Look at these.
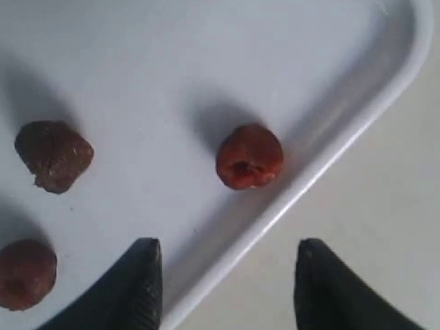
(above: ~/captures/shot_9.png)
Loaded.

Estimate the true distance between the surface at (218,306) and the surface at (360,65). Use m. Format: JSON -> {"result_m": 0.117}
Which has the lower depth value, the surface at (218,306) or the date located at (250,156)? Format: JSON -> {"result": "date located at (250,156)"}
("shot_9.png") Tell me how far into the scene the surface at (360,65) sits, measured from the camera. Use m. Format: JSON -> {"result_m": 0.172}
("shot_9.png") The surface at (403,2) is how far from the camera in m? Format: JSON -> {"result_m": 0.164}
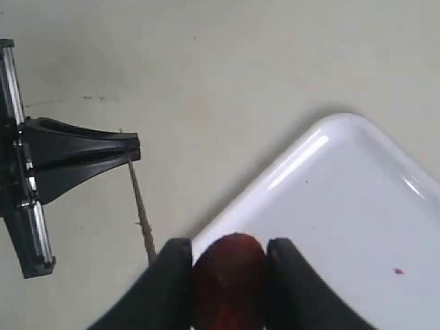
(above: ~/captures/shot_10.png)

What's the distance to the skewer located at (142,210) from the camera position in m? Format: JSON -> {"result_m": 0.416}
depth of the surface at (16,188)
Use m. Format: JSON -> {"result_m": 0.283}
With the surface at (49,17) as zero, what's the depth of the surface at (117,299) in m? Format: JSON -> {"result_m": -0.196}
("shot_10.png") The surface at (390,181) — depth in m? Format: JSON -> {"result_m": 0.301}
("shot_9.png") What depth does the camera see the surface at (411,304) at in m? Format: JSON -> {"result_m": 0.190}
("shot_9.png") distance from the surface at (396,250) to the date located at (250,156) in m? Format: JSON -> {"result_m": 0.075}
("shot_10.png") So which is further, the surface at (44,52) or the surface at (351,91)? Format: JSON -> {"result": "surface at (44,52)"}
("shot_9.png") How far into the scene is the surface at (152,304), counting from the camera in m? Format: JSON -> {"result_m": 0.107}
